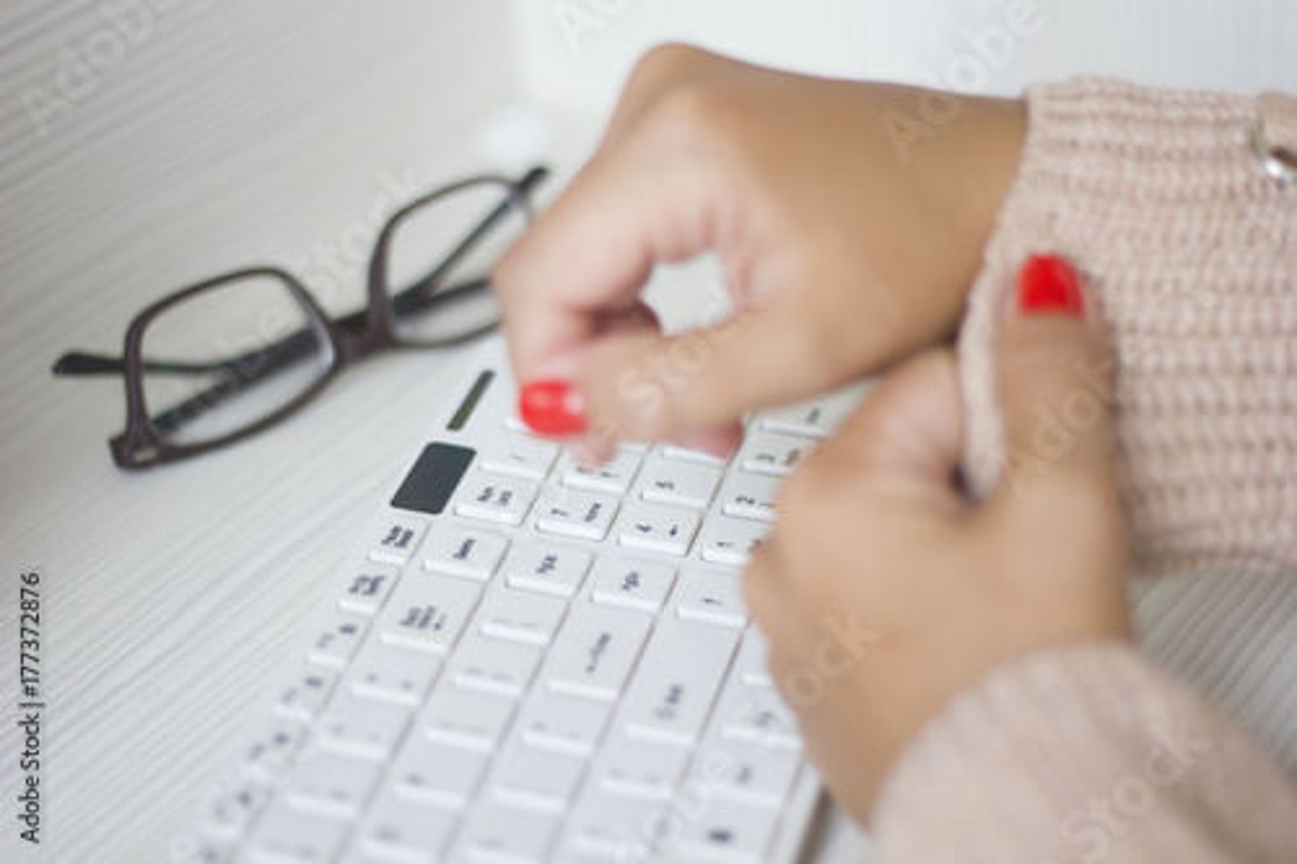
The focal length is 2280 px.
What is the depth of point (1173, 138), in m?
0.472
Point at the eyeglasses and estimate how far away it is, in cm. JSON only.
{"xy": [289, 338], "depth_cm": 59.7}
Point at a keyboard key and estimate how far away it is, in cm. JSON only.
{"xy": [678, 681], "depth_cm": 46.5}
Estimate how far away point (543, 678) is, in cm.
46.8
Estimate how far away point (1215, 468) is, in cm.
45.8
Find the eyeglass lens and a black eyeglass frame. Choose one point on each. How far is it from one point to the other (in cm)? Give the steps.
Eyeglass lens: pixel (229, 359), depth ~ 59.6 cm
Black eyeglass frame: pixel (320, 328), depth ~ 58.7 cm
Difference across the image ~ 2.6 cm
Depth difference = 59.6 - 58.7 = 0.9 cm
Total distance = sqrt(difference across the image**2 + depth difference**2) = sqrt(2.6**2 + 0.9**2) = 2.8 cm
